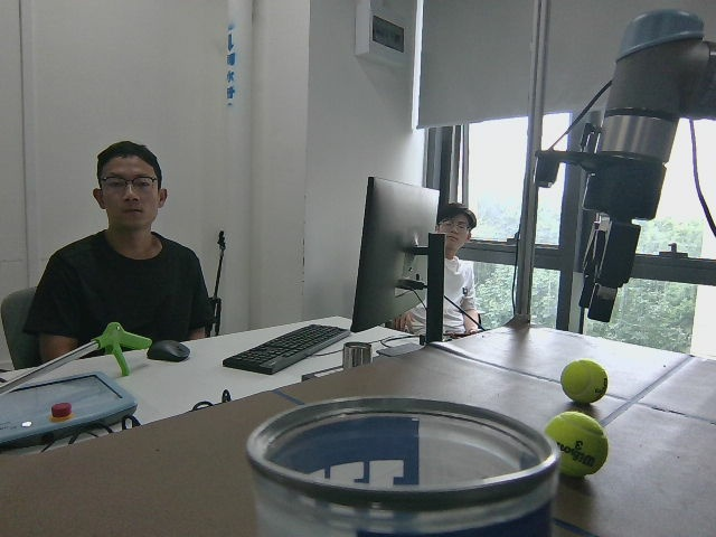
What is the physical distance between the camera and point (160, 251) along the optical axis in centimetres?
166.5

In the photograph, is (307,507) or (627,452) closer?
(307,507)

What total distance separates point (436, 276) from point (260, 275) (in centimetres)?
165.4

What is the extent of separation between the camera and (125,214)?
1516 millimetres

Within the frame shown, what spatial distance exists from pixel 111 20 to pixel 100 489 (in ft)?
8.326

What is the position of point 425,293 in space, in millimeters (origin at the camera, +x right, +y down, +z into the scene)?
(180, 59, 1398)

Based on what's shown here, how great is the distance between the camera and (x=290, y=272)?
2.596 metres

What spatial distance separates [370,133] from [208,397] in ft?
6.585

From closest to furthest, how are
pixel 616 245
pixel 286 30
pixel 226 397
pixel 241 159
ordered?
pixel 616 245 → pixel 226 397 → pixel 286 30 → pixel 241 159

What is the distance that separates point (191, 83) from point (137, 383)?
2.090 m

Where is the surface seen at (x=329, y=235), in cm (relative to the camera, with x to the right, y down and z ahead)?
(-14.7, -18.3, 263.7)

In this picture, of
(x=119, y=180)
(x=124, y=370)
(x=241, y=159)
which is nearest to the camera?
(x=124, y=370)

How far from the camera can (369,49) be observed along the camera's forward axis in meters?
2.597

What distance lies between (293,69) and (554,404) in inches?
82.81

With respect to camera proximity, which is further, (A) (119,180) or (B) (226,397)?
(A) (119,180)

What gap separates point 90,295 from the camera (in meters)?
1.500

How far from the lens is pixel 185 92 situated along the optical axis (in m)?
2.734

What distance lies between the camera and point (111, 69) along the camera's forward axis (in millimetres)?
2461

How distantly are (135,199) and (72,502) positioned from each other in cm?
115.9

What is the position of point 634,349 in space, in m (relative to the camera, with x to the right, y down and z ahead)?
(0.611, 0.173, 1.150)

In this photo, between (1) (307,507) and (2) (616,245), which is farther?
(2) (616,245)

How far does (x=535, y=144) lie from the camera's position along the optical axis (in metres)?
1.301

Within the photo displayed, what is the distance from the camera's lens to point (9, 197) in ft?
7.344
